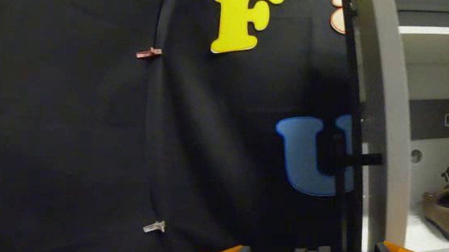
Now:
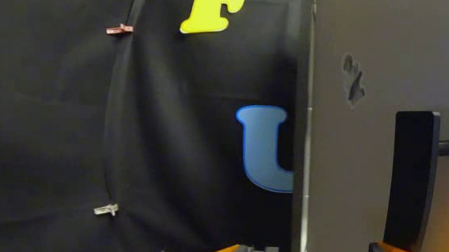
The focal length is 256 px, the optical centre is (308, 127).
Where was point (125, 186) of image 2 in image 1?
[171, 203]
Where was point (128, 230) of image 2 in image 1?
[176, 245]
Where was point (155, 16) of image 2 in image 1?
[182, 37]
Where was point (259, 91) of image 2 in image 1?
[296, 104]
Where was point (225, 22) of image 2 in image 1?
[254, 39]
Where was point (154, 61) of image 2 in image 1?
[188, 81]
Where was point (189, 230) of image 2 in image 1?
[234, 240]
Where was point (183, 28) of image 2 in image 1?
[214, 48]
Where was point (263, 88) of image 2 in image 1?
[300, 101]
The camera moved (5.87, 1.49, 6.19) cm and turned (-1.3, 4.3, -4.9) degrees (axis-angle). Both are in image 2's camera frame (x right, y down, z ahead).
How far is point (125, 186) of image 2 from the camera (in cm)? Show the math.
Same point in image 1: (171, 203)
Lens distortion: too large to triangulate
Estimated depth ≈ 74.9 cm
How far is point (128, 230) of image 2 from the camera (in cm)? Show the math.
Same point in image 1: (176, 245)
Lens distortion: too large to triangulate
Estimated depth ≈ 73.4 cm
